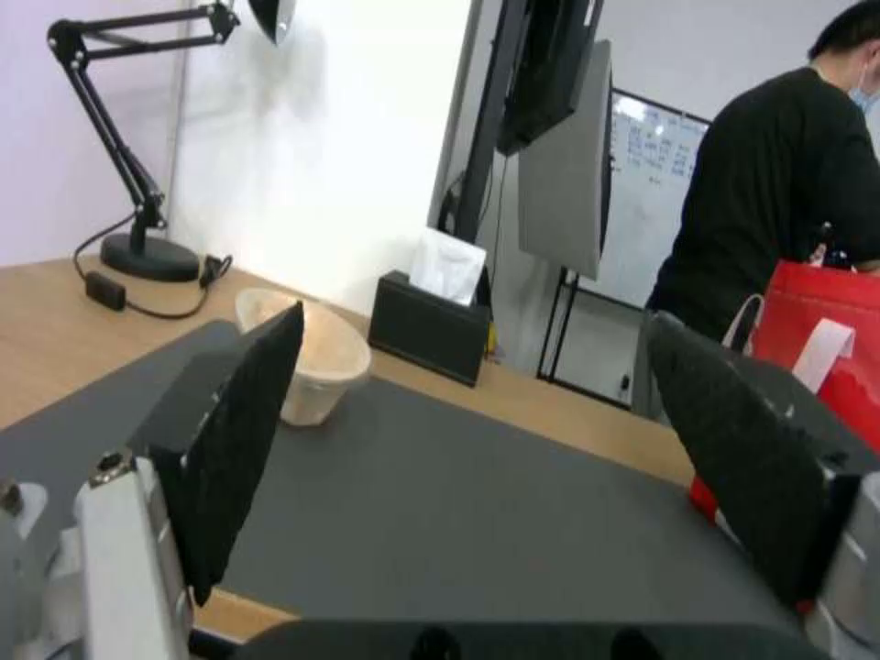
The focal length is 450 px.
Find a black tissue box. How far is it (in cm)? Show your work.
Position in the image: (438, 333)
Edge pixels: (374, 304), (484, 348)
Size in the image = √((484 − 374)² + (348 − 304)²) = 118 px
Actual size ≈ 19.3 cm
Depth = focal length × actual size / size in the image = 450 × 19.3 / 118 = 73.6 cm
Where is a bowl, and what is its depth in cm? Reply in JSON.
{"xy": [310, 401], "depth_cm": 44.9}
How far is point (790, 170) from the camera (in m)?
1.158
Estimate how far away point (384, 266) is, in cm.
91.0
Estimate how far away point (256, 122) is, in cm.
88.1
